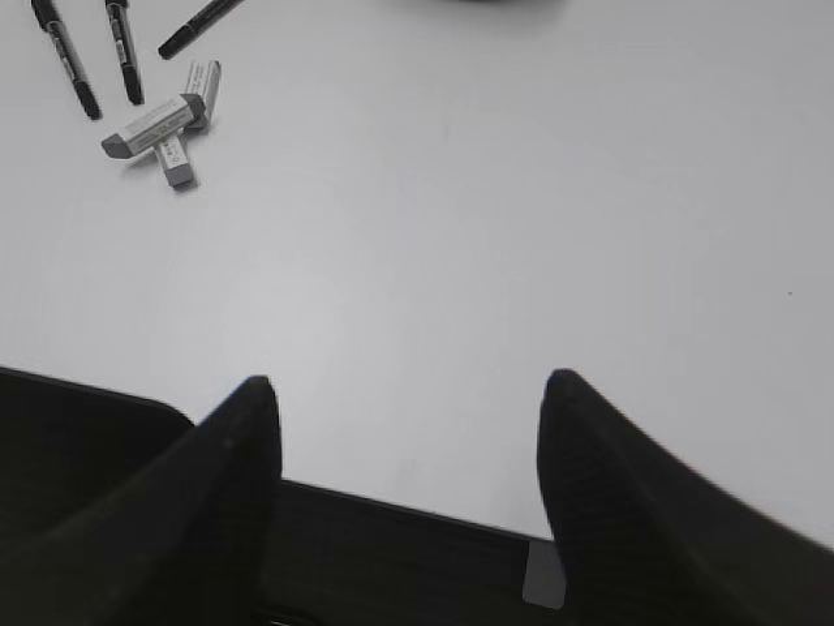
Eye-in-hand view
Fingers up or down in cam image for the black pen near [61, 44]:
Up
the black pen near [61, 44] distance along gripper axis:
14.9 inches
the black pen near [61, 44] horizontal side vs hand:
Left
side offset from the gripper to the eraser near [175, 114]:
5.5 inches left
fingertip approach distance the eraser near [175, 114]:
12.1 inches
